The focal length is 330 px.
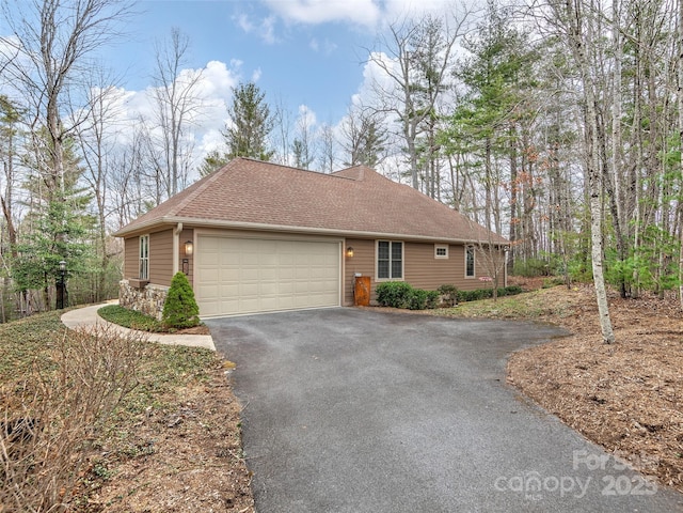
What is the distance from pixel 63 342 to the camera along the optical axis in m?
2.86

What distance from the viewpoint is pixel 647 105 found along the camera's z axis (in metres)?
7.64

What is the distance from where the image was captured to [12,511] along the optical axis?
52.0 inches

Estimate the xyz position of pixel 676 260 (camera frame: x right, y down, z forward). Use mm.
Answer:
(6644, 74, 6602)

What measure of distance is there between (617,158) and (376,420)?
8110 millimetres

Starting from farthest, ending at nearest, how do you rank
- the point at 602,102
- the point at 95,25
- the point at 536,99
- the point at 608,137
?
the point at 95,25
the point at 608,137
the point at 602,102
the point at 536,99

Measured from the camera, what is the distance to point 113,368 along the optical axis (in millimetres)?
2428

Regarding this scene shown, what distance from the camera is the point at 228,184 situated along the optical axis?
9625 mm

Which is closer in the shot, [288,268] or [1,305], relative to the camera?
[288,268]

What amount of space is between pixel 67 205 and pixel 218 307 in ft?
27.4

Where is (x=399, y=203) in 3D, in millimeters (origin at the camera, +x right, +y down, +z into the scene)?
(2409, -2188, 13766)

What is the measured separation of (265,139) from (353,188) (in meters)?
9.67

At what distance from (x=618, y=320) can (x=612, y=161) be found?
414 cm

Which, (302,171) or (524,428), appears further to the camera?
(302,171)

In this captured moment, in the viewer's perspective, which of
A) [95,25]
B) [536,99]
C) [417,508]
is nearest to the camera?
[417,508]

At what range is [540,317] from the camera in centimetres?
797

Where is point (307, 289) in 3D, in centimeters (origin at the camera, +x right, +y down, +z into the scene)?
(-99, 96, 980)

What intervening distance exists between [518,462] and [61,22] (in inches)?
685

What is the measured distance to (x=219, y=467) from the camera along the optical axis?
93.3 inches

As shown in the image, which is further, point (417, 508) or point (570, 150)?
point (570, 150)

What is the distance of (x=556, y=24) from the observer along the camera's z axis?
5.06m

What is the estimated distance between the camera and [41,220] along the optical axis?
11430mm

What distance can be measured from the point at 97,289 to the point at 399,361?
51.5 feet
